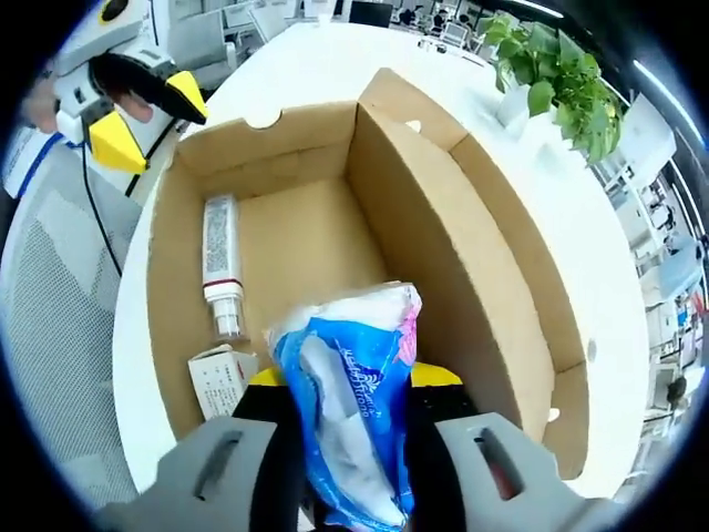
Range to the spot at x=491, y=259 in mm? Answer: 138 mm
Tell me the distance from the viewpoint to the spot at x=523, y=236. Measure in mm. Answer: 195 mm
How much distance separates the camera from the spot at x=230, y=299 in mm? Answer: 146 mm
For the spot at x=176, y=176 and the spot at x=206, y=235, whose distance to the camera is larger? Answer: The spot at x=206, y=235
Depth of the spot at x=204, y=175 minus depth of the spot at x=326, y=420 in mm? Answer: 90 mm
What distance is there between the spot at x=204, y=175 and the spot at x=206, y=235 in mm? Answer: 51 mm
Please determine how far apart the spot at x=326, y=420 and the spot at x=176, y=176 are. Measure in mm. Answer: 178 mm
